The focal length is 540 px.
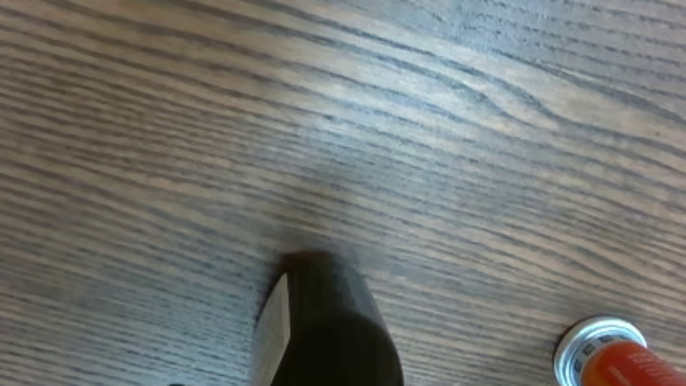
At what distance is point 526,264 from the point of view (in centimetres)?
18.7

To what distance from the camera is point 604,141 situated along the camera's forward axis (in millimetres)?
181

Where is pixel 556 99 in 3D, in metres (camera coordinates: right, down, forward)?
(0.069, -0.030, 0.176)

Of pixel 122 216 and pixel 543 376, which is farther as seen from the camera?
pixel 543 376

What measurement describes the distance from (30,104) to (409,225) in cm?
12.4

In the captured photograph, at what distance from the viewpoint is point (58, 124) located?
0.162m

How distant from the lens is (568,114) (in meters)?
0.177

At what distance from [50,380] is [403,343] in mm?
124

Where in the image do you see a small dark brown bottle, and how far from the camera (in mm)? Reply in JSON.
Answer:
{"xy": [322, 371], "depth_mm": 105}

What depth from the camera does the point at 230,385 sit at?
185 mm

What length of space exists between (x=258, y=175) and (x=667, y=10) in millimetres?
140

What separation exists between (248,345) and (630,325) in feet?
0.454

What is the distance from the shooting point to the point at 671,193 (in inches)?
7.37

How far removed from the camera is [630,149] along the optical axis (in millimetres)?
182

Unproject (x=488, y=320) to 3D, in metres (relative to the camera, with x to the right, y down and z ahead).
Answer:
(0.052, 0.046, 0.191)

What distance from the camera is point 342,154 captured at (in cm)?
17.3

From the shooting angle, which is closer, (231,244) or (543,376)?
(231,244)
